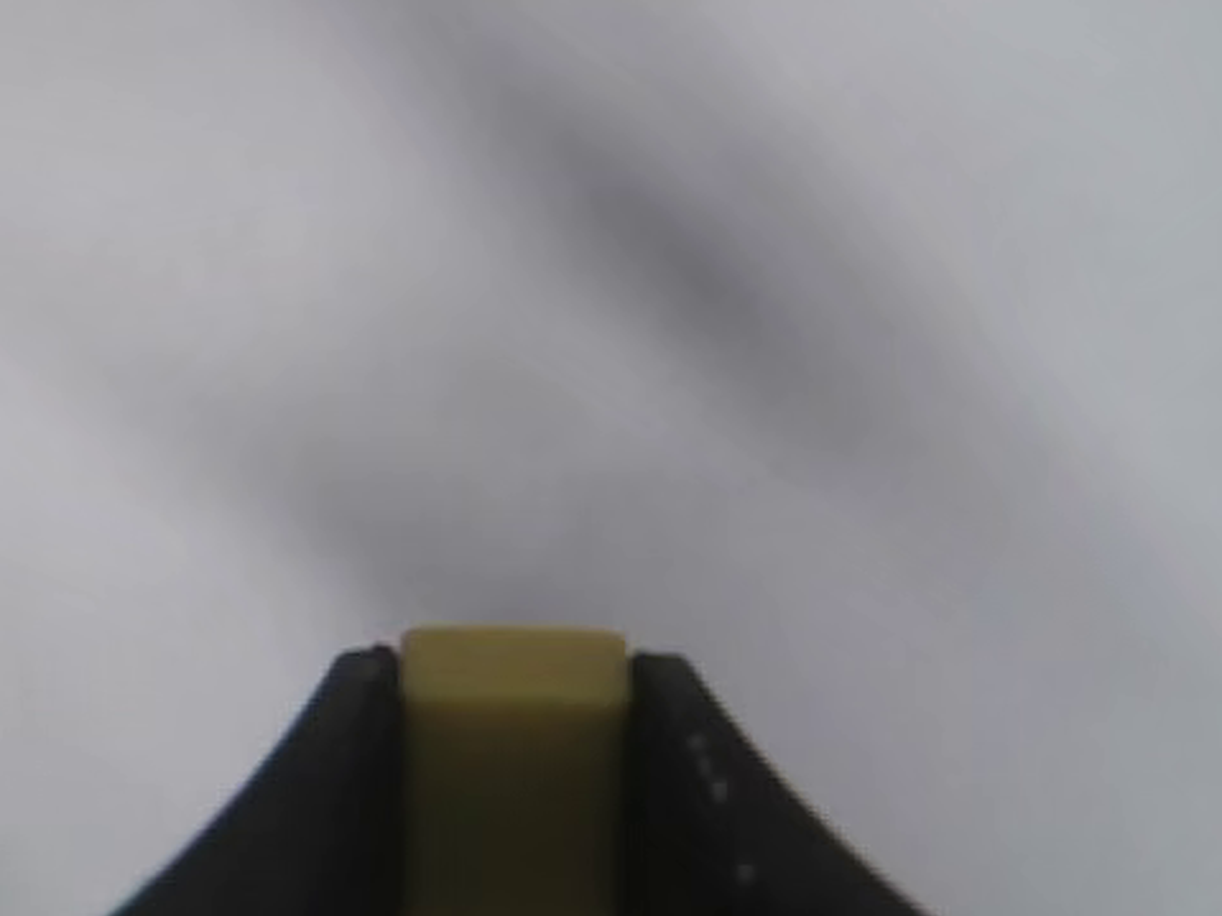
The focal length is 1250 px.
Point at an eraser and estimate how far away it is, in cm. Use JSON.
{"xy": [508, 810], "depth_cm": 10.9}
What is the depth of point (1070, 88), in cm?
19.6
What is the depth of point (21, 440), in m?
0.200
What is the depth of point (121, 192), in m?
0.193
